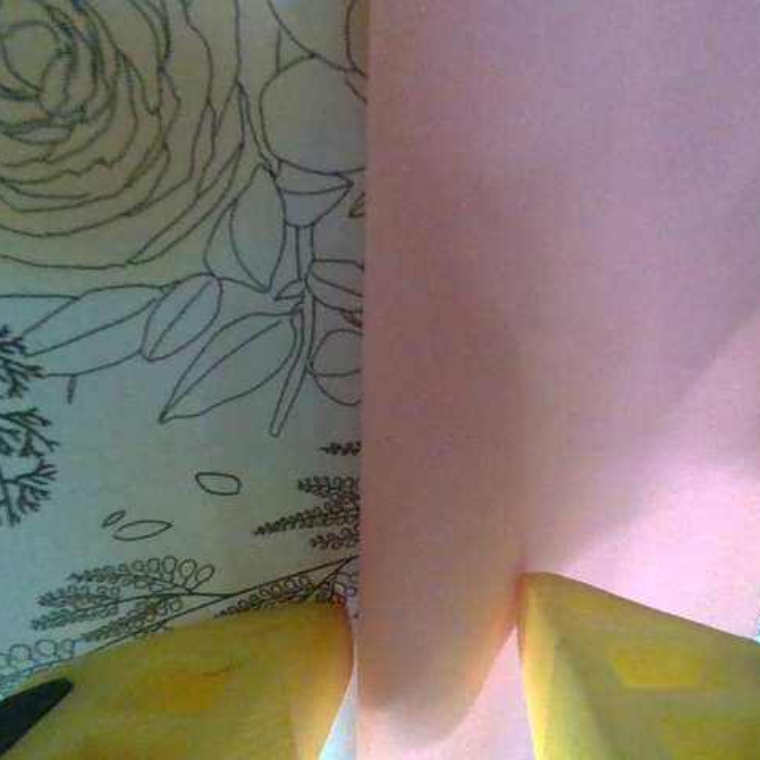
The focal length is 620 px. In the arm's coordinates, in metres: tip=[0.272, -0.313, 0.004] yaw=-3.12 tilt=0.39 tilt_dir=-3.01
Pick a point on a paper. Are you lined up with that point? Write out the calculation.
Paper: pixel (129, 178)
Spot straight below the gripper: (419, 606)
Error right in the image ≈ -0.030 m
Error up in the image ≈ 0.064 m
Image right, in the arm's axes = (cos(yaw), sin(yaw)) = (cos(-3.12), sin(-3.12)) = (-1.000, -0.022)
Image up, in the arm's axes = (-sin(yaw), cos(yaw)) = (0.022, -1.000)
Move = error right × image right + error up × image up = -0.030 × (-1.000, -0.022) + 0.064 × (0.022, -1.000) = (0.031, -0.063) m
New position = tip + move = (0.272, -0.313) + (0.031, -0.063) = (0.303, -0.376) m
Distance to move = √(0.031² + (-0.063)²) = 0.070 m
Lined up (within 0.02 m)? 0.070 ≥ 0.02, so no
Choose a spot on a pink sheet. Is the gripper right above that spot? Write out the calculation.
Pink sheet: pixel (635, 201)
Spot straight below the gripper: (419, 606)
Error right in the image ≈ 0.029 m
Error up in the image ≈ 0.058 m
Image right, in the arm's axes = (cos(yaw), sin(yaw)) = (cos(-3.12), sin(-3.12)) = (-1.000, -0.022)
Image up, in the arm's axes = (-sin(yaw), cos(yaw)) = (0.022, -1.000)
Move = error right × image right + error up × image up = 0.029 × (-1.000, -0.022) + 0.058 × (0.022, -1.000) = (-0.028, -0.059) m
New position = tip + move = (0.272, -0.313) + (-0.028, -0.059) = (0.244, -0.372) m
Distance to move = √((-0.028)² + (-0.059)²) = 0.065 m
Lined up (within 0.02 m)? 0.065 ≥ 0.02, so no
